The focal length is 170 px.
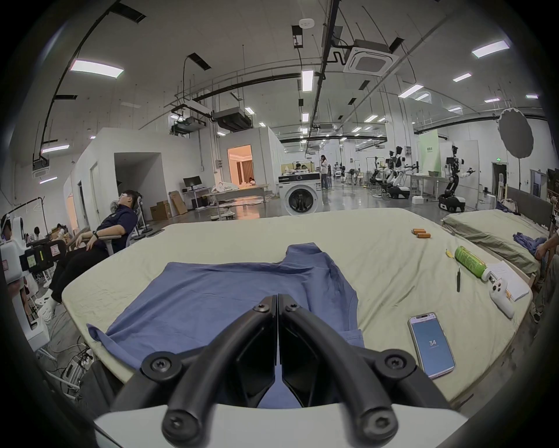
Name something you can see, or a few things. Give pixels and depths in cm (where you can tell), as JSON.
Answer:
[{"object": "batteries", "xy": [420, 234], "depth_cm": 57.6}, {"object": "phone", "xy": [431, 344]}, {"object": "bottle", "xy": [470, 265]}]

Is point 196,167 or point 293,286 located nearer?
point 293,286

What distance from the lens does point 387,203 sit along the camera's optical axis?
370.0 centimetres

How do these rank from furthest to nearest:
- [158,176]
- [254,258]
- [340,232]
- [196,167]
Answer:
1. [196,167]
2. [158,176]
3. [340,232]
4. [254,258]

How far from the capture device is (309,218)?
1049mm

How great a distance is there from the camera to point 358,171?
7.244 m

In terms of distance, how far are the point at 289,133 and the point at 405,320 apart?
9254mm

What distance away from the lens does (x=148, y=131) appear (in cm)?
374.3

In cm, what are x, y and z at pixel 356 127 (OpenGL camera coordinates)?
(395.5, 497.7, -704.5)

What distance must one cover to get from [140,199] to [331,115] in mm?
9188

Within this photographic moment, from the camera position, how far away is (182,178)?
563.1 cm

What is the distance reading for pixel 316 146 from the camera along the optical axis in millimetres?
7650

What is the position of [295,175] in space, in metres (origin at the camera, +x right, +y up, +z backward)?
(0.222, 0.672, -2.196)

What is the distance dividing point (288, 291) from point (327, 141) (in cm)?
861.9

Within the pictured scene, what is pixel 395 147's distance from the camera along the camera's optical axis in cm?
529.9

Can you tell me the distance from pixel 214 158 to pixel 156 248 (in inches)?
266.77

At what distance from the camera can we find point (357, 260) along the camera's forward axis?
0.508 metres

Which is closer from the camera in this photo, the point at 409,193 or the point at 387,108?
the point at 409,193
